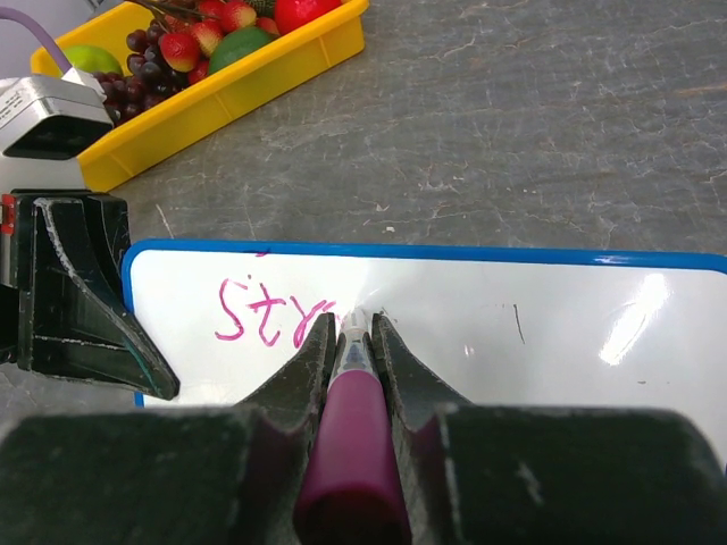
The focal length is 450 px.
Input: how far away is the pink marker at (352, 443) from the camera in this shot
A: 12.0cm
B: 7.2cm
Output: B
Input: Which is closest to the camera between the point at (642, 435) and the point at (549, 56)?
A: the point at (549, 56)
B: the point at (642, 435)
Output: B
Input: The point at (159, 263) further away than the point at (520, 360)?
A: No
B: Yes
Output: B
